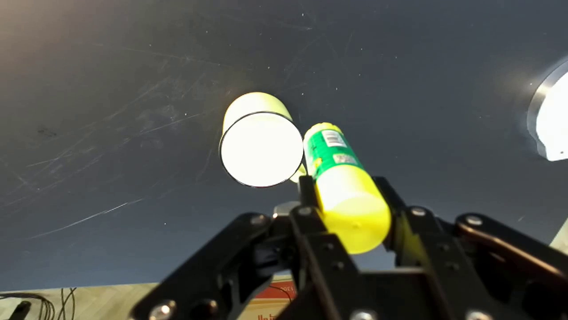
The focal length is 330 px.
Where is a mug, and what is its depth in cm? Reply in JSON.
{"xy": [262, 148], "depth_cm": 35.8}
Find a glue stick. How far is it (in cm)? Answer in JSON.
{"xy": [335, 154], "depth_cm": 17.0}
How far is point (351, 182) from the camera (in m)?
0.143
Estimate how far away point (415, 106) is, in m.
0.462
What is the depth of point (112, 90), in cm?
38.9
